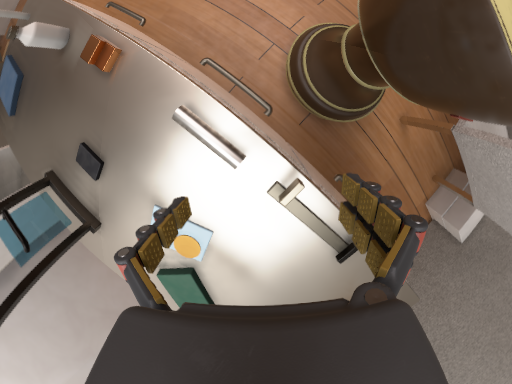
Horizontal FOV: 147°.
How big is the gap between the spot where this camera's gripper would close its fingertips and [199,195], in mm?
212

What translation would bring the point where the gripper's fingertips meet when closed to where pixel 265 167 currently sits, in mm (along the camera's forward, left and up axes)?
(157, -8, 48)

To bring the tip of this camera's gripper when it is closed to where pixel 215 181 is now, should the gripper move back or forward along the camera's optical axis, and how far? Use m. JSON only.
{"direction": "forward", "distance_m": 0.170}

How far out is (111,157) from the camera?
328mm

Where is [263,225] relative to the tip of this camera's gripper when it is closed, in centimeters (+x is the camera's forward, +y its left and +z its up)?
(20.0, -0.6, -5.4)

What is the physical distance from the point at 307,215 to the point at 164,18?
1.347 metres

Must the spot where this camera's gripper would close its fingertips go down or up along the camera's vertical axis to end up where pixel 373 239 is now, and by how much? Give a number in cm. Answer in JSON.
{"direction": "down", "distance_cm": 2.3}

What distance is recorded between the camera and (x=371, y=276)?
1.376ft

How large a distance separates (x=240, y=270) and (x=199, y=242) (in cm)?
11.2

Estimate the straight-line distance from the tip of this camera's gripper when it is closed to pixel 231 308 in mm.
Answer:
120

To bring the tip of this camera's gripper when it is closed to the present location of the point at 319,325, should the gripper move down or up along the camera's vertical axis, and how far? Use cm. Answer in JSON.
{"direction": "down", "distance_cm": 2.5}

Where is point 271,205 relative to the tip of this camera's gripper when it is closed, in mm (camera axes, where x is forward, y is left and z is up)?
(183, -20, -16)

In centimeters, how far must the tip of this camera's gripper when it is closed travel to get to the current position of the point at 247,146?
16.7

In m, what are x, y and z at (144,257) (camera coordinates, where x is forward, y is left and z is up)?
(0.099, 0.064, -0.038)

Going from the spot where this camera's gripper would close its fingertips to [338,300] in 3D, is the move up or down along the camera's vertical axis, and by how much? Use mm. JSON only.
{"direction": "down", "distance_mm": 25}

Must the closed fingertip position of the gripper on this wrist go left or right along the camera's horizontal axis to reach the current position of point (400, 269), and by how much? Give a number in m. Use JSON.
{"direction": "right", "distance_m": 0.047}

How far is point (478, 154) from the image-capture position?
0.461m

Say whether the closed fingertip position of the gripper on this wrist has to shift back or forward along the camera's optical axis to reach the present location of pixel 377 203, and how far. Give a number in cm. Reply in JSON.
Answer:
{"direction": "back", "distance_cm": 5.8}

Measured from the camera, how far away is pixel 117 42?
0.237 metres

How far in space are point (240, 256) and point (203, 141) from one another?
9.58 inches
